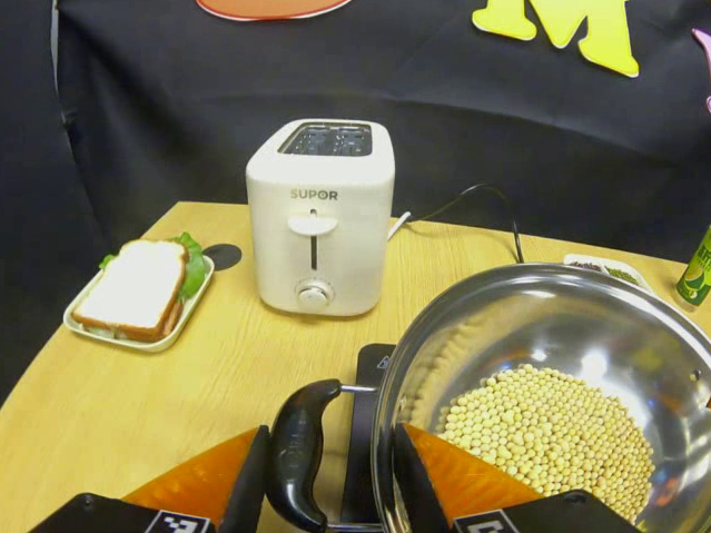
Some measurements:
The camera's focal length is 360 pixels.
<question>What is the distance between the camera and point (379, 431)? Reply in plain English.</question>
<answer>Around 128 mm.</answer>
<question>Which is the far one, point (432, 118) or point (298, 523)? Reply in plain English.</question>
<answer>That would be point (432, 118).</answer>
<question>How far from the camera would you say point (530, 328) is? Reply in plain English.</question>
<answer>Around 215 mm.</answer>
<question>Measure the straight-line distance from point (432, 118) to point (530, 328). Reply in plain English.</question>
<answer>About 415 mm, straight-line.</answer>
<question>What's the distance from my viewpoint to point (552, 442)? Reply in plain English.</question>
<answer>I'd say 165 mm.</answer>
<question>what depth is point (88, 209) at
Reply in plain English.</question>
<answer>506 mm, roughly.</answer>
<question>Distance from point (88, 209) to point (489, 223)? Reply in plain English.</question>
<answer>Around 729 mm.</answer>
